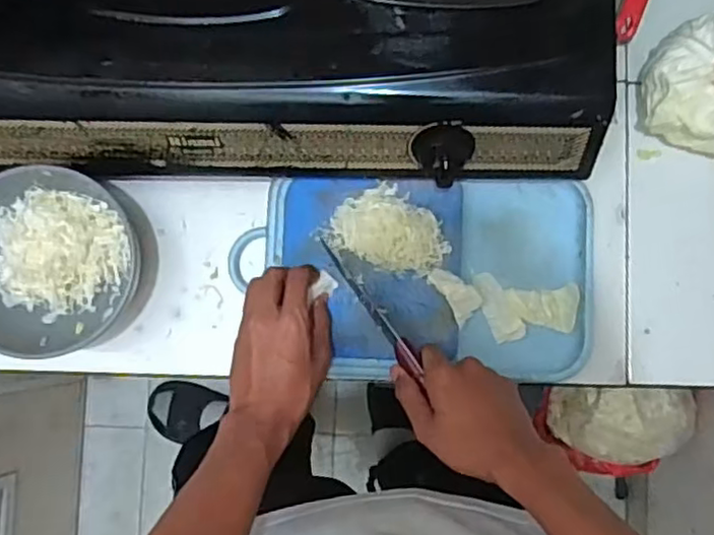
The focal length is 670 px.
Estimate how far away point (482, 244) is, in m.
0.620
